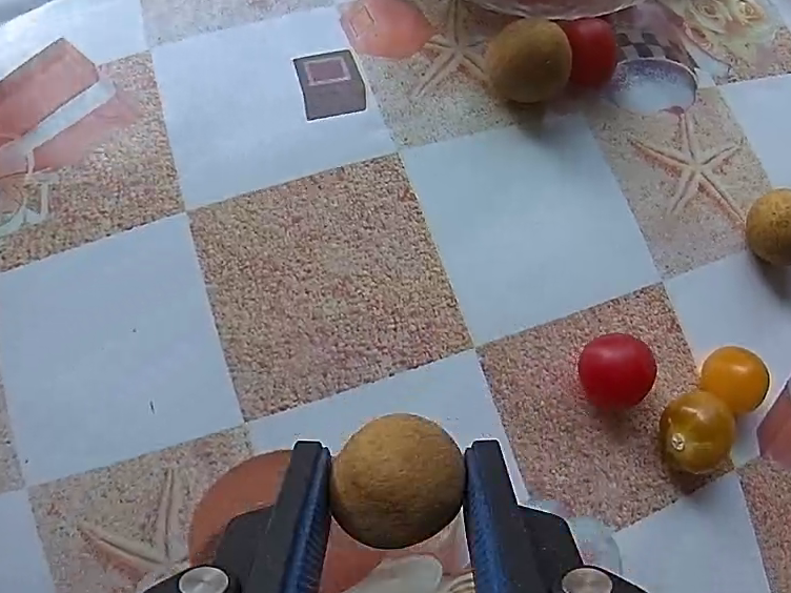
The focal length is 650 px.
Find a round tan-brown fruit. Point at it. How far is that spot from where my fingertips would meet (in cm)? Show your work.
Where the fingertips would meet: pixel (396, 462), depth ~ 13.1 cm
Round tan-brown fruit: pixel (397, 495), depth ~ 10.8 cm
Forward = object depth - fingertip depth = 10.8 - 13.1 = -2.3 cm
Right of the fingertips ~ 0.0 cm
Down from the fingertips ~ 0.0 cm
Total distance = sqrt(forward**2 + right**2 + down**2) = sqrt((-2.3)**2 + 0.0**2 + 0.0**2) = 2.3 cm
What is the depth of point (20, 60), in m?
0.192
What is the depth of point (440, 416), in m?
0.174
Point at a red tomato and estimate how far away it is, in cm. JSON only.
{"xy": [616, 368], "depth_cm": 16.8}
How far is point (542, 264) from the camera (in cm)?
19.1
